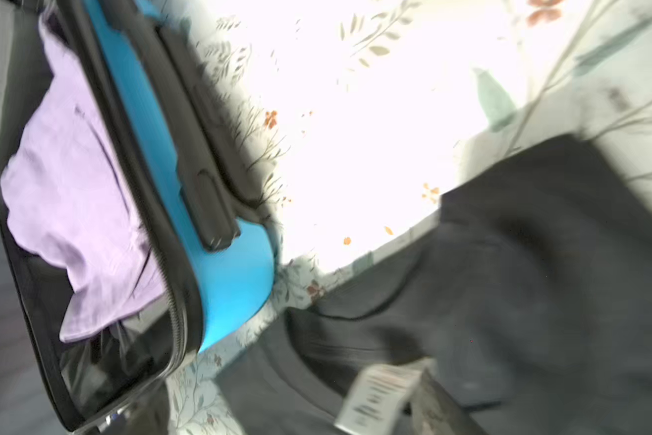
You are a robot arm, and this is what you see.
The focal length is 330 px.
Q1. If this photo were rotated 180 degrees, would the black shirt at (580, 304) end up right of centre?
A: no B: yes
A1. A

Q2. To look directly at the blue luggage at (165, 123), should a person sharing the camera's viewpoint turn left or right?
A: left B: right
A2. A

Q3. Would you need to subtract from the blue luggage at (165, 123)'s x-coordinate to reach the centre's x?
A: no B: yes
A3. A

